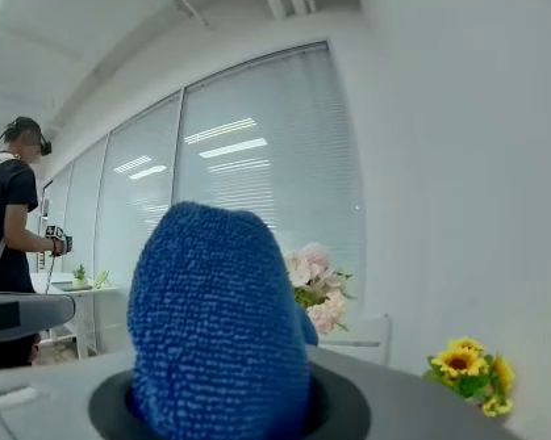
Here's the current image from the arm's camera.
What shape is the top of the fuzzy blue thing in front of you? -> Its top is rounded, like a blunt dome.
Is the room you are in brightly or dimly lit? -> Brightly lit
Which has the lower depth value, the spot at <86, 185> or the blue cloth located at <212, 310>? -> The blue cloth located at <212, 310>.
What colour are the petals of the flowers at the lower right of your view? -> The petals are yellow.
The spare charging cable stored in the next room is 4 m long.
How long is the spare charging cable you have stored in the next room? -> 4 m
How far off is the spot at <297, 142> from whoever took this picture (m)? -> 1.00 meters.
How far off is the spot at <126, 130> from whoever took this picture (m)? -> 1.44 meters.
